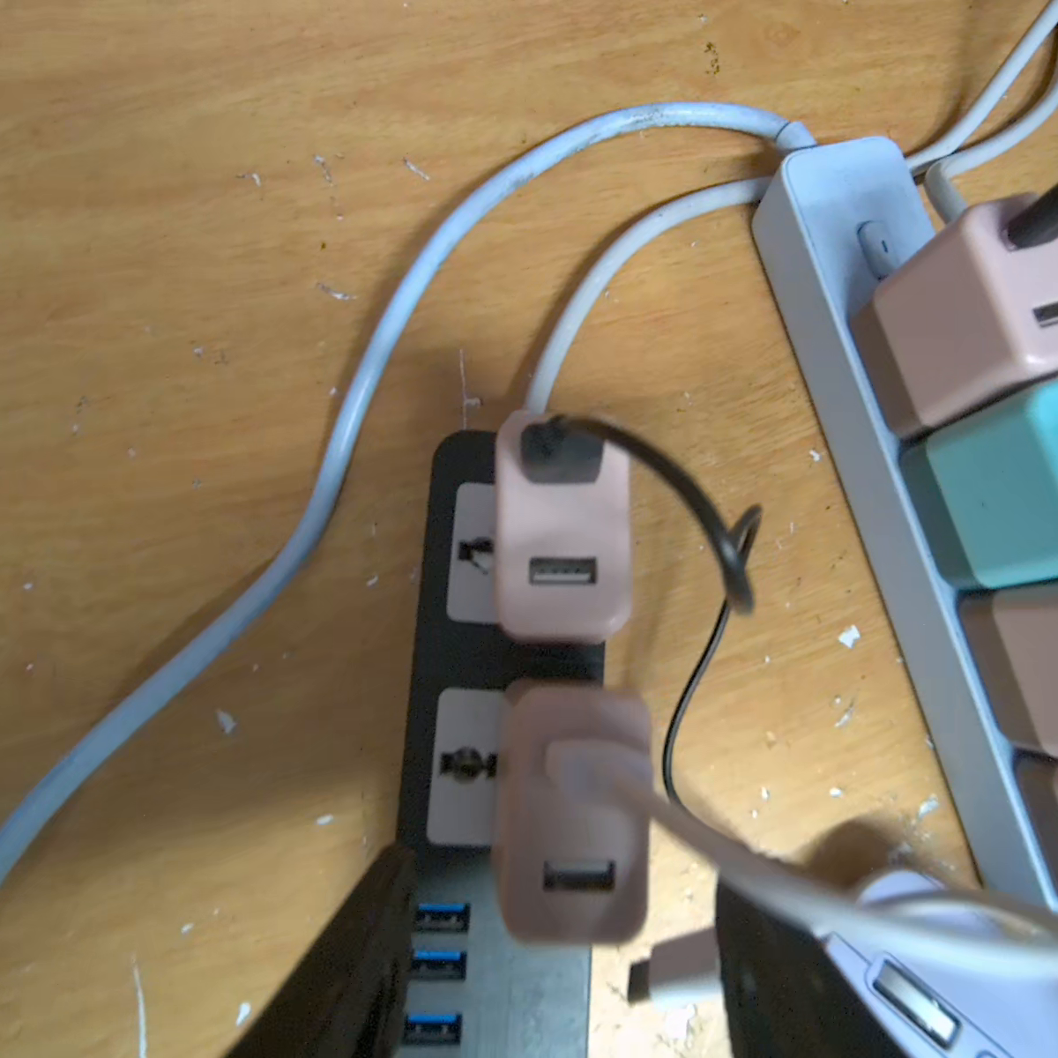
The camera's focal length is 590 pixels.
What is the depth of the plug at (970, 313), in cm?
13.6
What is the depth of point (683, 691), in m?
0.183
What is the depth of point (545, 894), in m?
0.102
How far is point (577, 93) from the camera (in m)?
0.213
